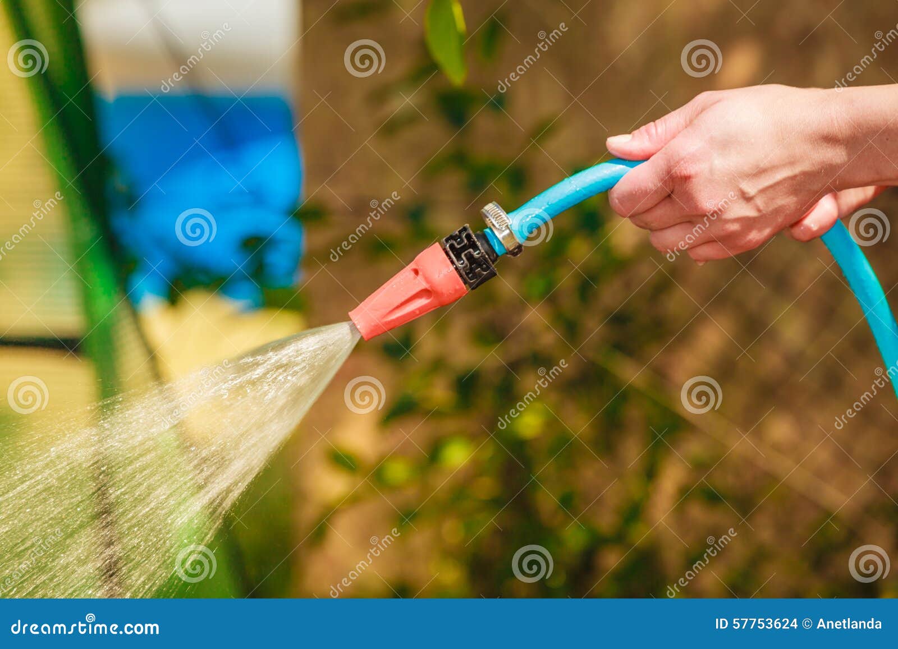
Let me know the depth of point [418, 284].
47.4 cm
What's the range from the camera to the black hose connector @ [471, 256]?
47.7 cm
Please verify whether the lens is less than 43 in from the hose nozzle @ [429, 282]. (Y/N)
Y
